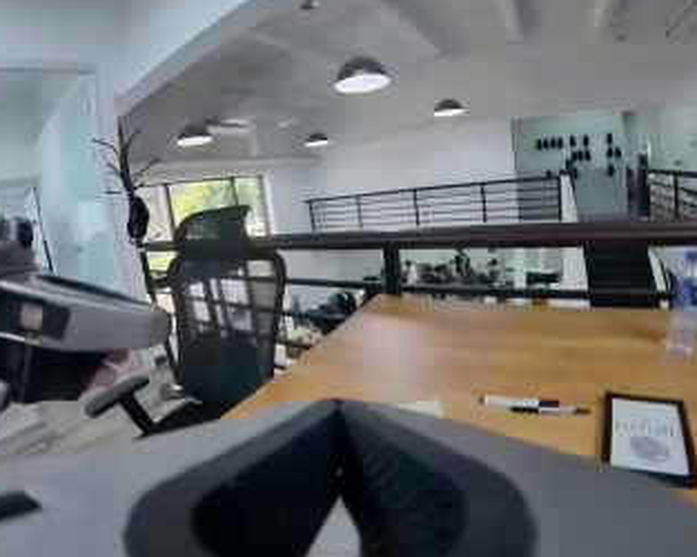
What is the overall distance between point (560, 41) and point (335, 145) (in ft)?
15.117

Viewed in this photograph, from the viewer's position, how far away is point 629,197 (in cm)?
481.2

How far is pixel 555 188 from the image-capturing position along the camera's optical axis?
5230mm

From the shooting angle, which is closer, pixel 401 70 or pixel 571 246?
pixel 571 246

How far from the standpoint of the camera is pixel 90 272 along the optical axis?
2.423 m

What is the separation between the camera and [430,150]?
19.192 ft

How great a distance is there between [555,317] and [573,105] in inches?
219.69

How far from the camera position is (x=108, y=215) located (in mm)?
2060

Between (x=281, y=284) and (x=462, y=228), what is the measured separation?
2.163 ft

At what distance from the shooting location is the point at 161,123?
411.6cm

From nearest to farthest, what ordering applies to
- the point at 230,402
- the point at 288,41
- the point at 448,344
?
1. the point at 448,344
2. the point at 230,402
3. the point at 288,41

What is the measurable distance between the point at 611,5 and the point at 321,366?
5738 mm

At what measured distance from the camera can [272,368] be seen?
106.0 cm

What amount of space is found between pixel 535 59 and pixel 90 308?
254.26 inches

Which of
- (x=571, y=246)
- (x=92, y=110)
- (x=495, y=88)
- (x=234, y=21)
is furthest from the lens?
(x=495, y=88)

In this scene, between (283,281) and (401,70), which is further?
(401,70)

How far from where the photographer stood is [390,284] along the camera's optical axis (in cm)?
136.0

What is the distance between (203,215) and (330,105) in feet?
19.062

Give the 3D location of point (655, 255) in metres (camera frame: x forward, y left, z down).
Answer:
(3.801, -4.365, -0.219)

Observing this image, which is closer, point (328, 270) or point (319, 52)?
point (319, 52)

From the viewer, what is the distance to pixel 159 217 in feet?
17.153

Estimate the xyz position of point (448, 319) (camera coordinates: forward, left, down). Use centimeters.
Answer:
(97.5, -29.5, 12.5)

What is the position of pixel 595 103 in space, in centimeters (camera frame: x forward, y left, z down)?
(427.7, -404.6, -274.1)
